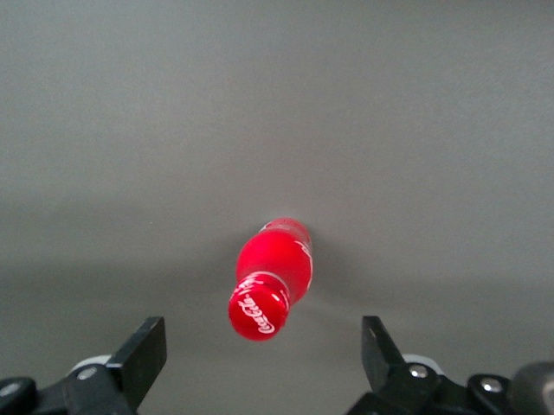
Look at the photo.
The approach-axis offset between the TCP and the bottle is 1.4 in.
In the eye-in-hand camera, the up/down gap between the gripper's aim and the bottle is 0.7 in up.
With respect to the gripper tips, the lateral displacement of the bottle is 0.2 in to the right.
